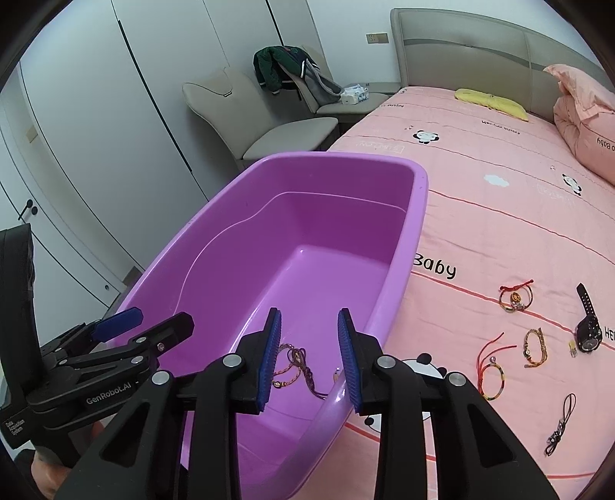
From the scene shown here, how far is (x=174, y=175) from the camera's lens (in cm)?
97.5

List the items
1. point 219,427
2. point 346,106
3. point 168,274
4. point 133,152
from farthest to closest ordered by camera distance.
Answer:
point 346,106 > point 133,152 > point 168,274 > point 219,427

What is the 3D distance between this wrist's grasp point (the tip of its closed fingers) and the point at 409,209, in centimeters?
13.6

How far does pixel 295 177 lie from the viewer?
0.35 metres

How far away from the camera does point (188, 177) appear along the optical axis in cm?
104.1

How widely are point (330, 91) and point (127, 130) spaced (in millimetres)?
1104

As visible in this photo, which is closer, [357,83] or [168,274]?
[168,274]

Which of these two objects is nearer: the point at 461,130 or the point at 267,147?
the point at 461,130

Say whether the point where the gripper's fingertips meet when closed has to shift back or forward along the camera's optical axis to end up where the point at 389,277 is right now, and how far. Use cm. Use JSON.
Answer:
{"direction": "forward", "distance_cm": 2.6}

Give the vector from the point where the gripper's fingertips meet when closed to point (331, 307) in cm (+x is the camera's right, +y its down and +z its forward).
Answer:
(3.3, 3.3, 23.0)

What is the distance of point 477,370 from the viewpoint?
0.765 feet

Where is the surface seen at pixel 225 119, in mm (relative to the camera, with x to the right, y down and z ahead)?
(-385, -658, 895)

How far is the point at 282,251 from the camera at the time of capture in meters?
0.43

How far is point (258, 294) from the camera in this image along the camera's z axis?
0.40 meters

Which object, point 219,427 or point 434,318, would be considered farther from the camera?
point 434,318

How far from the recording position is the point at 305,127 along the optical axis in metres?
1.00

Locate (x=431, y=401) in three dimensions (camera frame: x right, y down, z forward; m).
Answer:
(0.043, 0.049, 0.064)

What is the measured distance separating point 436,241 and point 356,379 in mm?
384

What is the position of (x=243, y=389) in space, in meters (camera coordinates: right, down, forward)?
(-0.023, 0.043, 0.070)

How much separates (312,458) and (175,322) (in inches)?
4.80

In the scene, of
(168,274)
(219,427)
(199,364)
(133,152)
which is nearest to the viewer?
(219,427)

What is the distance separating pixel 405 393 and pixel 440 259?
358 millimetres

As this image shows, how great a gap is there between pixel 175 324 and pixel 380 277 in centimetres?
31.2

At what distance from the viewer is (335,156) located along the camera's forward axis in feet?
0.96

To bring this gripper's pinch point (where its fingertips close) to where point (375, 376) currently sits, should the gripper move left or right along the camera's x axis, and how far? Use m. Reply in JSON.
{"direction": "right", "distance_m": 0.023}

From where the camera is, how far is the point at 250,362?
0.274 ft

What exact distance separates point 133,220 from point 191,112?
0.60 metres
